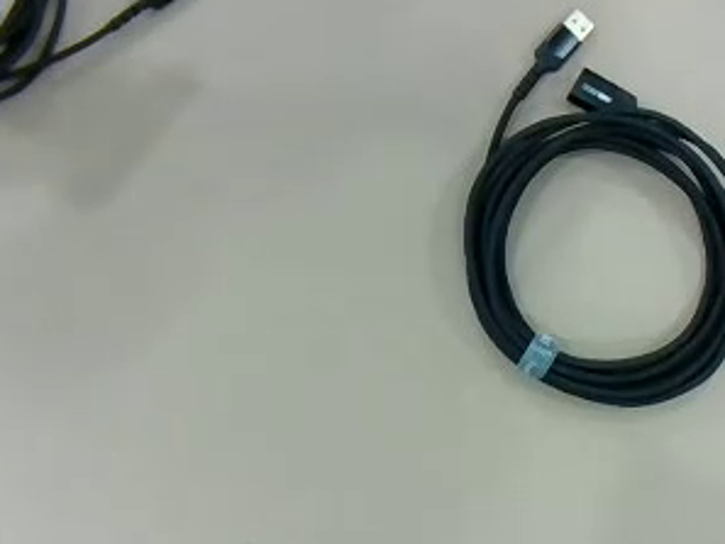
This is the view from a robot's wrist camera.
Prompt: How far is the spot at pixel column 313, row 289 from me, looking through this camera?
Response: 401 mm

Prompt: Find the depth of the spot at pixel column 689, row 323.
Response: 382 mm

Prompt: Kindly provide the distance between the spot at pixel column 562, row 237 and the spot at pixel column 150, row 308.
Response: 192 mm

